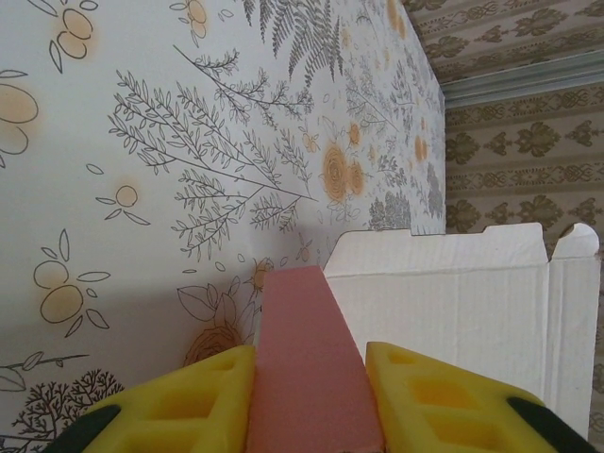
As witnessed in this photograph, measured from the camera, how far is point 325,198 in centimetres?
27.3

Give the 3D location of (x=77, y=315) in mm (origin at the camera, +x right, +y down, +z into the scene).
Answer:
(-75, 29, 120)

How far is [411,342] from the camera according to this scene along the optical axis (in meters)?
0.201

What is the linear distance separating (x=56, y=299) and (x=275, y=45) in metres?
0.181

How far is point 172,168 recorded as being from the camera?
154mm

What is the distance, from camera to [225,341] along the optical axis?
17.9 cm

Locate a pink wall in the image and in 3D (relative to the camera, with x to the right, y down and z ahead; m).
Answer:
[307, 350], at (0.001, 0.032, 0.096)

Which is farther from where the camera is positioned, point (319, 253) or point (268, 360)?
point (319, 253)

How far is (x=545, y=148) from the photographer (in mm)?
682

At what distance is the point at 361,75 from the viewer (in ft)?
1.127

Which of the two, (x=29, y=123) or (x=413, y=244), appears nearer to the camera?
(x=29, y=123)

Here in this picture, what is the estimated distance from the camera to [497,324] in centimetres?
20.2

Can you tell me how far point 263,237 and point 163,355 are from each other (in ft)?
0.272

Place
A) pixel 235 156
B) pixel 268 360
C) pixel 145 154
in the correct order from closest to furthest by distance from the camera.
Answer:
pixel 268 360, pixel 145 154, pixel 235 156

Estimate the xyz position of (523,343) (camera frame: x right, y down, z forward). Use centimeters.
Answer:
(12.3, 6.5, 20.5)

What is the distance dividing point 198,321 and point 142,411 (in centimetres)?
10.4

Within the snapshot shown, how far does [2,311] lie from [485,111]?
0.827m

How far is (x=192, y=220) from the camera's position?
16.3 cm
